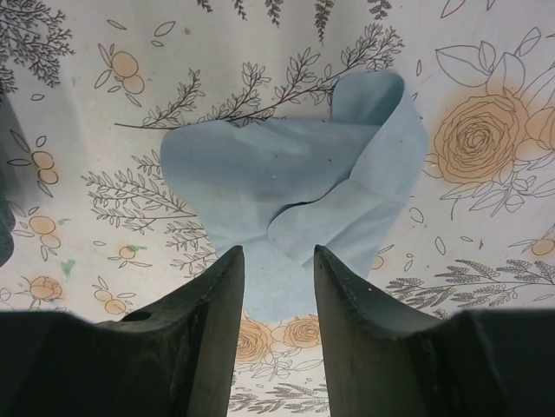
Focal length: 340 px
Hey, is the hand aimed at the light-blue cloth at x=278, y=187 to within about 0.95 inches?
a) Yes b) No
a
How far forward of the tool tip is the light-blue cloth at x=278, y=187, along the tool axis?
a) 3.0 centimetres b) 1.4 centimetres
a
